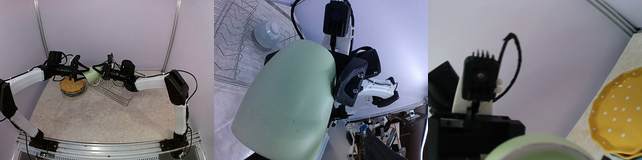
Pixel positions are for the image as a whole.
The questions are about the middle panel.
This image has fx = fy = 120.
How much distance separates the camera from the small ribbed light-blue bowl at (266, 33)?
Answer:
Estimated at 34.0 cm.
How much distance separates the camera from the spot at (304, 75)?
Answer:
Estimated at 8.6 cm.
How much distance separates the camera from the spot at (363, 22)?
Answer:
Estimated at 64.4 cm.
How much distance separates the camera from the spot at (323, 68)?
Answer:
Estimated at 10.0 cm.
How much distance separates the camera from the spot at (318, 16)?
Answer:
Estimated at 72.0 cm.
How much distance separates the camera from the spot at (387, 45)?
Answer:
Estimated at 64.5 cm.
